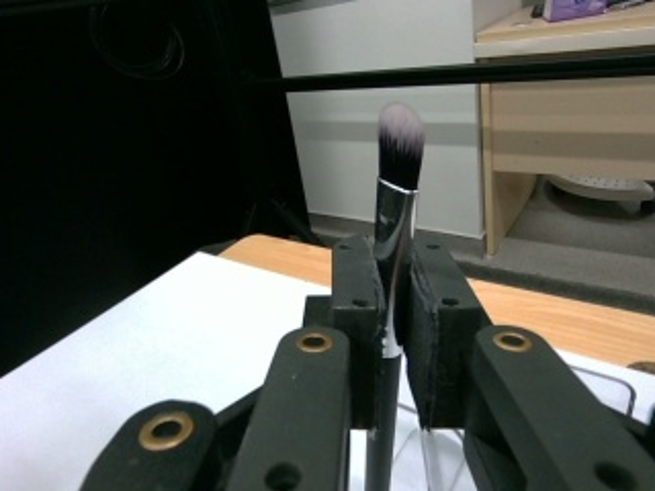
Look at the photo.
**I want to know how far pixel (308, 181) is from the camera. [feet] Roughly is fine.**
~6 feet

**Give me the depth of pixel (31, 209). [feet] Roughly is fine.**
~4 feet

**Estimate, in the real 3D scene, the distance from pixel (529, 103) to pixel (504, 181). [feet] Roughly is fine.**
~1 foot

**Which one is farther, camera-wise: pixel (246, 287) or pixel (576, 213)?**
Pixel (576, 213)

